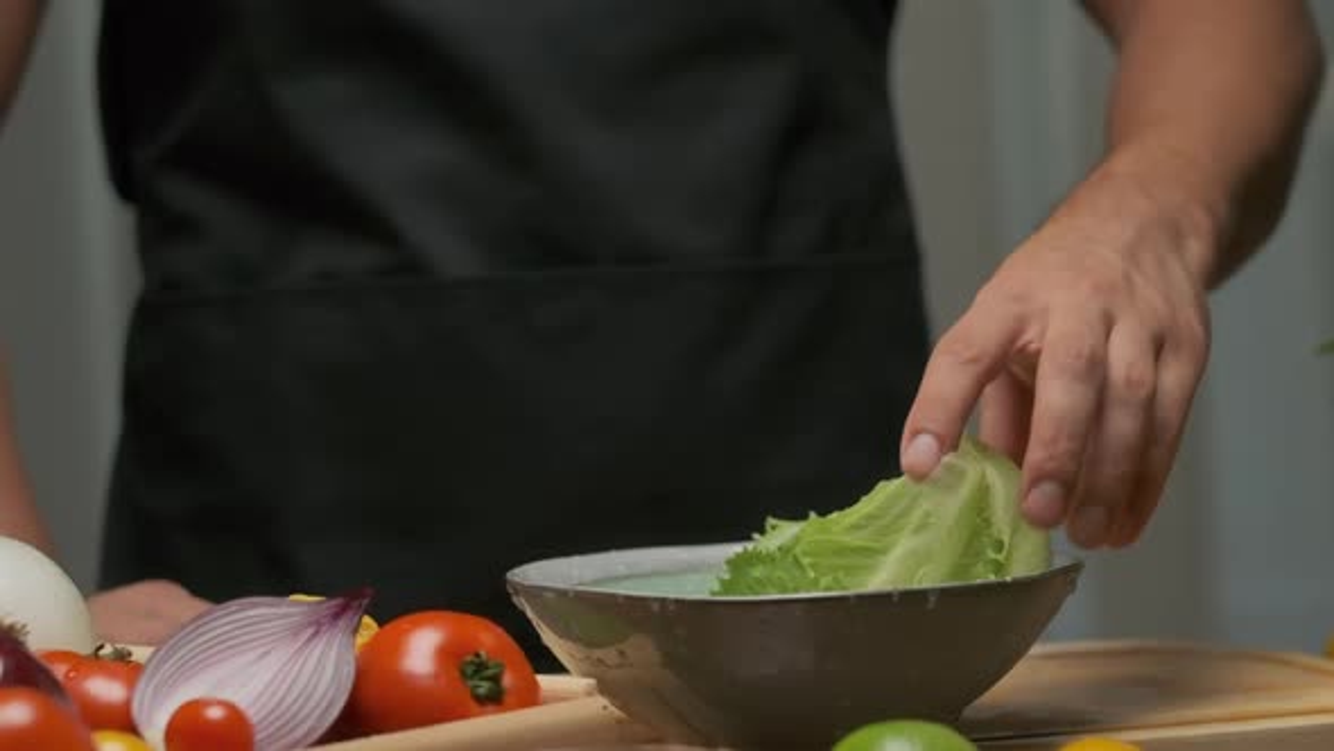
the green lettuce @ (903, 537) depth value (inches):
56.4
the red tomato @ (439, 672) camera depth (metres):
1.450
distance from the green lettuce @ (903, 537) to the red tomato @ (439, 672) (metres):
0.197
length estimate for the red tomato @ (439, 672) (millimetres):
72
